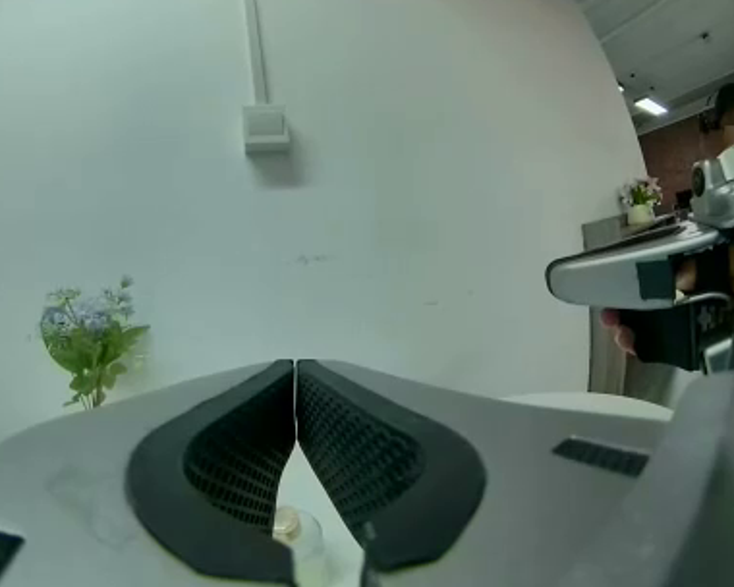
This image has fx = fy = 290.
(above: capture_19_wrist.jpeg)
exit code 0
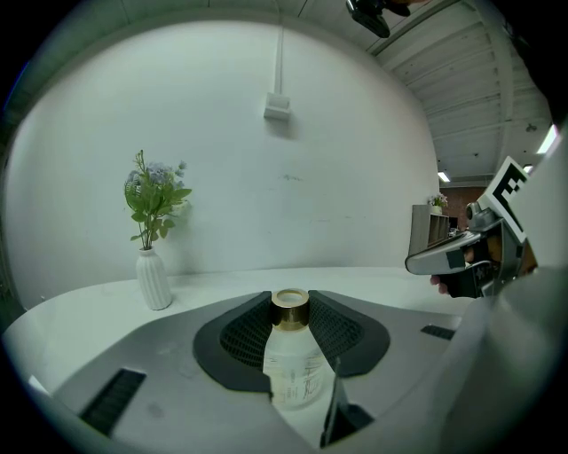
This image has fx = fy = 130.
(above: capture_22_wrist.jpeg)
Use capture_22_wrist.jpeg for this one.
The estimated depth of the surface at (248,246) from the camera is 41.2 cm.
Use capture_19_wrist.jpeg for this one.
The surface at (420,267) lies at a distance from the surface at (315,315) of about 24.7 cm.
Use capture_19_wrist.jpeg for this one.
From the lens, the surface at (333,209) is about 55.1 cm away.
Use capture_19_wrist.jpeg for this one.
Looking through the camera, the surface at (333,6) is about 50.8 cm away.
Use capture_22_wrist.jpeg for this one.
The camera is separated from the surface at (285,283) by 34.6 cm.
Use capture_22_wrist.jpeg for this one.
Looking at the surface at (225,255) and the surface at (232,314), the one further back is the surface at (225,255).
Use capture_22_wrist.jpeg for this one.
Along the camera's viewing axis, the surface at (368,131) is 54.4 cm out.
